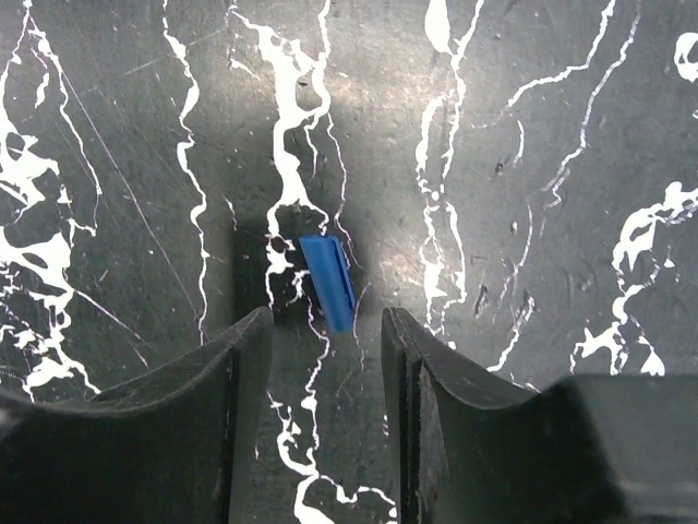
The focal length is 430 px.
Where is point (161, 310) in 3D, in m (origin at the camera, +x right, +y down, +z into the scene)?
(-0.077, 0.018, 0.176)

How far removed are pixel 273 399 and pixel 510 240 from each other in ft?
0.411

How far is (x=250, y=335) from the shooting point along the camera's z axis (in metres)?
0.110

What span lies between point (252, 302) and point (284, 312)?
0.014 m

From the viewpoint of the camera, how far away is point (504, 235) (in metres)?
0.179

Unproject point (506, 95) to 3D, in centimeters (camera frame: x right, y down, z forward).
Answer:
(5.9, -6.5, 16.2)

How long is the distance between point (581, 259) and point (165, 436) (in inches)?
7.17

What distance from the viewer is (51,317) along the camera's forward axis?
0.172m

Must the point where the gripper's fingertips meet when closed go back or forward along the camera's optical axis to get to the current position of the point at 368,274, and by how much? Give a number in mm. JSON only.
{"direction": "forward", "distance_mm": 30}

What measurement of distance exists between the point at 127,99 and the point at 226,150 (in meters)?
0.038

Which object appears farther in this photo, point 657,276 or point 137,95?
point 657,276

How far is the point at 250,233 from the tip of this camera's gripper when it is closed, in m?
0.047

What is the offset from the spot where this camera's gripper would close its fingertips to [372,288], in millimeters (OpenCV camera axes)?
(18, -7, 32)

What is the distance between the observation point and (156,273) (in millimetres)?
171

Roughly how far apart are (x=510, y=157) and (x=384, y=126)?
52mm

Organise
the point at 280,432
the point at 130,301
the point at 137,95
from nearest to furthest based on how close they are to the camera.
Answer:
the point at 137,95, the point at 130,301, the point at 280,432

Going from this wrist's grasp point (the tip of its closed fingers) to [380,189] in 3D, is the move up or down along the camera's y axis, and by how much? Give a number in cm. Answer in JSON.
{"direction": "up", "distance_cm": 4.7}

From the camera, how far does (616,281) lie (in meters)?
0.191

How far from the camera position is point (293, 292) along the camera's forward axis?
179mm

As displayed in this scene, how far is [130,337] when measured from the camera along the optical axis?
178 millimetres

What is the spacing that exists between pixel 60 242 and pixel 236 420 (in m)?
0.118

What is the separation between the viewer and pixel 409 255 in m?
0.178

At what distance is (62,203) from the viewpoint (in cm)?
15.9

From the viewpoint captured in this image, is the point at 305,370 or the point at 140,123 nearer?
the point at 140,123

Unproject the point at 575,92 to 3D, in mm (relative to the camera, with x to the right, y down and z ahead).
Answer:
(87, -67, 164)

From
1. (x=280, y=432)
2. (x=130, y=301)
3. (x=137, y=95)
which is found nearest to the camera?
(x=137, y=95)
